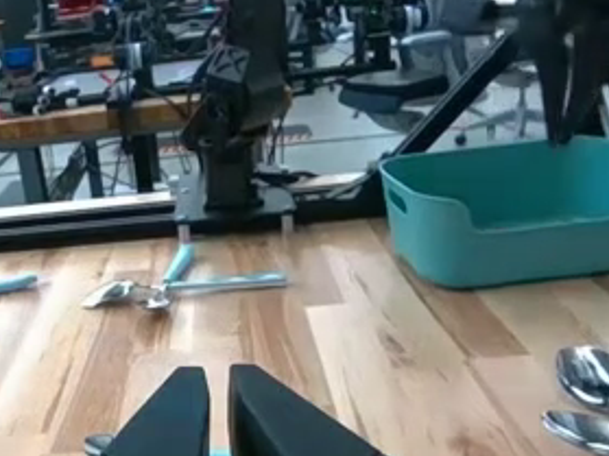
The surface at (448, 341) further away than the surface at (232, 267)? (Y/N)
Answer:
N
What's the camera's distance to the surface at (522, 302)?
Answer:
It's roughly 55.9 cm from the lens.
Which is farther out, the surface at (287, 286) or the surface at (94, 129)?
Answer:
It's the surface at (94, 129).
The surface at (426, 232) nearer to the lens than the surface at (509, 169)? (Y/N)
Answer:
Y
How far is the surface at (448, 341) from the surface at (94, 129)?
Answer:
That's roughly 140.0 cm.
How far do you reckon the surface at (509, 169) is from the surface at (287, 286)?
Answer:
They're about 24.1 cm apart.
